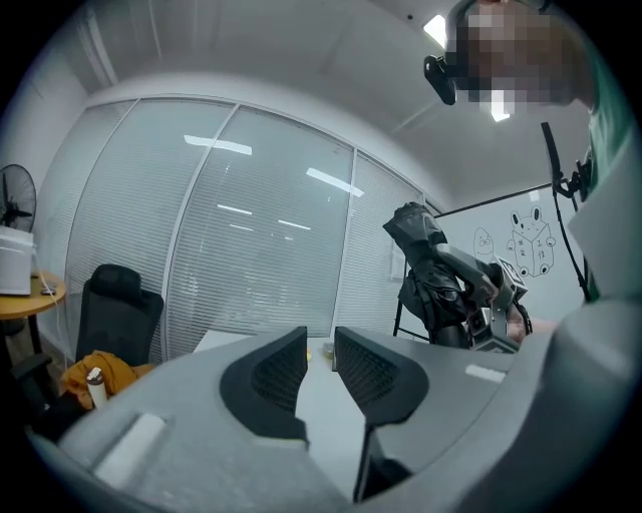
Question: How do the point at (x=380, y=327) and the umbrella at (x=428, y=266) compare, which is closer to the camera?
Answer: The umbrella at (x=428, y=266) is nearer.

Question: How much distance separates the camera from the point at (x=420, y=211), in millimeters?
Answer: Around 225 mm.

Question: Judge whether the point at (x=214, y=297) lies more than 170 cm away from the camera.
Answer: No.

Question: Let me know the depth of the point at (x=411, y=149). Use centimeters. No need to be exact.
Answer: Somewhere near 176 cm.

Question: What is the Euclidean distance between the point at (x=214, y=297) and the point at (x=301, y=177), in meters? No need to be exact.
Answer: Around 0.99 m, point to point.

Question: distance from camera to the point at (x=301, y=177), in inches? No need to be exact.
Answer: Around 41 in.

